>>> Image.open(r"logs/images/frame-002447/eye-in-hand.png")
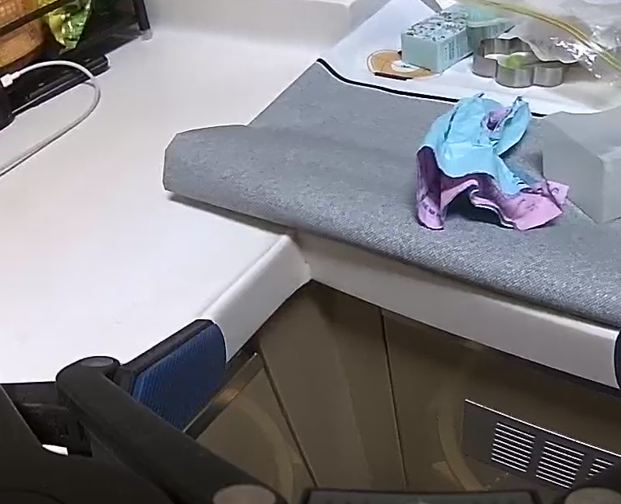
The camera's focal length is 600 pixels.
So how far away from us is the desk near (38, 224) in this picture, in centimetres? Roughly 41.9 centimetres from the viewpoint.
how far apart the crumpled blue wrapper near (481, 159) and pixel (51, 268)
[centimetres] approx 28.3 centimetres
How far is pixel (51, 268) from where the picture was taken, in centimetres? It's roughly 37.7 centimetres from the lens.
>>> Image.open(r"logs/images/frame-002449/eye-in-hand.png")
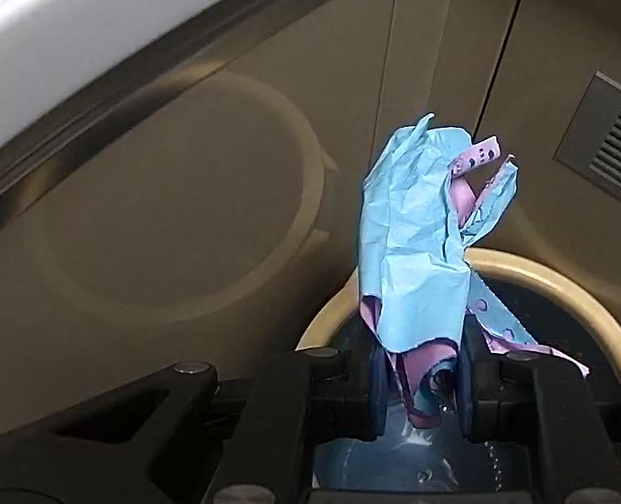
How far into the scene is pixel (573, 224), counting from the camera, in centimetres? Maybe 44.9 centimetres.
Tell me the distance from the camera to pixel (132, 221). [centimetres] Somewhere near 26.1 centimetres.
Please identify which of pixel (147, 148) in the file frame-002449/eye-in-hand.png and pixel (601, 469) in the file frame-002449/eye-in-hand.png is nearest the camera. pixel (601, 469) in the file frame-002449/eye-in-hand.png
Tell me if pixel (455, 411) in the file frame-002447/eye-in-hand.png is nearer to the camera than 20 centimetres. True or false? false
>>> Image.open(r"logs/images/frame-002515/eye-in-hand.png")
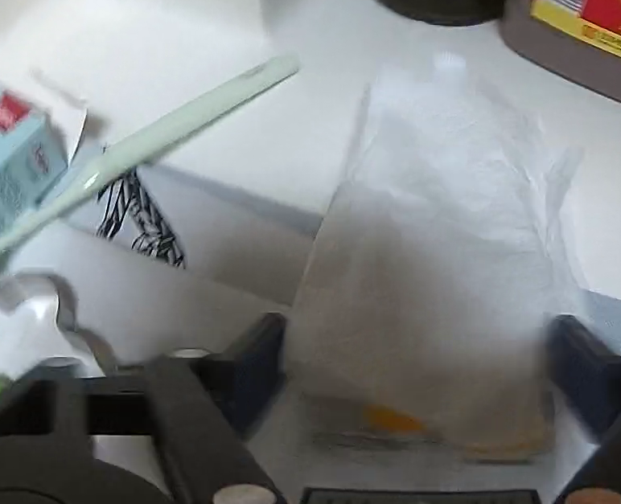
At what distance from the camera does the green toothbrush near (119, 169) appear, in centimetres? The depth is 23.9 centimetres.
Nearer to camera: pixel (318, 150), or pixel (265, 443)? Pixel (265, 443), I think.
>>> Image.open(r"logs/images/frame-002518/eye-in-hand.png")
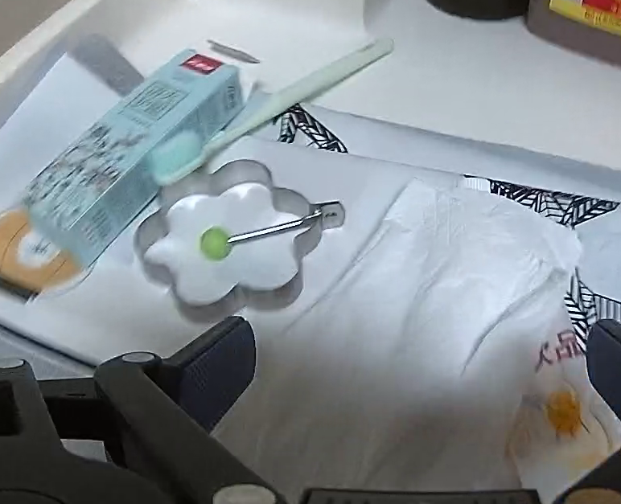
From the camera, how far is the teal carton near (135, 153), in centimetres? Around 28.7 centimetres.
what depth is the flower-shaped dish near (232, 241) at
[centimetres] 28.2 centimetres, roughly.
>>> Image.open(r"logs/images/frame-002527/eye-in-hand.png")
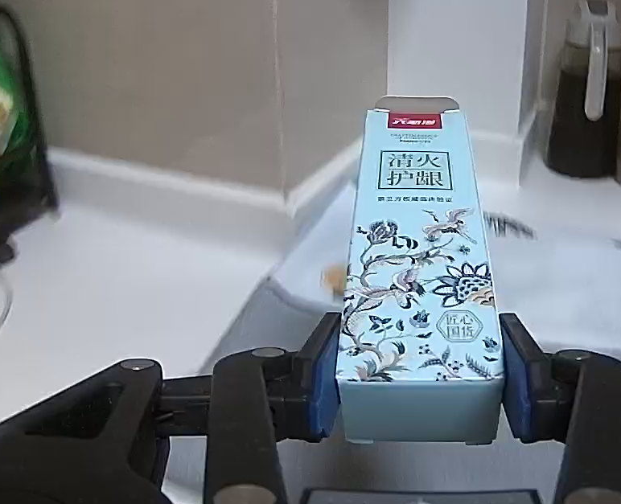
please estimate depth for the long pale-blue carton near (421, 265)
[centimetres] Maybe 15.6 centimetres.
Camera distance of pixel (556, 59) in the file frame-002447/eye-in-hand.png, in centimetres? Pixel (556, 59) in the file frame-002447/eye-in-hand.png sits about 41.9 centimetres away.
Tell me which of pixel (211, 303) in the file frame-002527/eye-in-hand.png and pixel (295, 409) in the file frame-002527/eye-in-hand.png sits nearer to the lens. Looks like pixel (295, 409) in the file frame-002527/eye-in-hand.png.
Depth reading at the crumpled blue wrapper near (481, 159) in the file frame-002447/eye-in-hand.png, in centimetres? The camera is 28.6 centimetres from the crumpled blue wrapper near (481, 159) in the file frame-002447/eye-in-hand.png.
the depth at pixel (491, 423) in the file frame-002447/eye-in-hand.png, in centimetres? I'd estimate 40.4 centimetres.
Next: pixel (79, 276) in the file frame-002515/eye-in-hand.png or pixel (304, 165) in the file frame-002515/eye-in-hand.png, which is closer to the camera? Closer: pixel (79, 276) in the file frame-002515/eye-in-hand.png
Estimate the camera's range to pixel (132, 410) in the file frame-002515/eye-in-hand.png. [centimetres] 9.8 centimetres.
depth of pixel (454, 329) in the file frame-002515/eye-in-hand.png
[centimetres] It's roughly 16.8 centimetres from the lens.
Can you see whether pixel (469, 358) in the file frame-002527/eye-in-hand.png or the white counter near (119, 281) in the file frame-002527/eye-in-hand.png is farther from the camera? The more distant is the white counter near (119, 281) in the file frame-002527/eye-in-hand.png.
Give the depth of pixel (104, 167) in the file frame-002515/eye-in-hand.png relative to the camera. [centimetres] 23.9 centimetres.
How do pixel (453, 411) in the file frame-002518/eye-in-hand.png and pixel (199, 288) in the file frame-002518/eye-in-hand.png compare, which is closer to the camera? Pixel (453, 411) in the file frame-002518/eye-in-hand.png is closer to the camera.
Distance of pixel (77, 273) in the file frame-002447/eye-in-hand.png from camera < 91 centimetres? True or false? true
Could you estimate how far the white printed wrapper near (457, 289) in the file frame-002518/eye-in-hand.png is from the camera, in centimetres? Depth: 25.5 centimetres.
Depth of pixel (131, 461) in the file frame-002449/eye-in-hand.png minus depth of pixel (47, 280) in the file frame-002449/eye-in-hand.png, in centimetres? Approximately -16.4 centimetres.
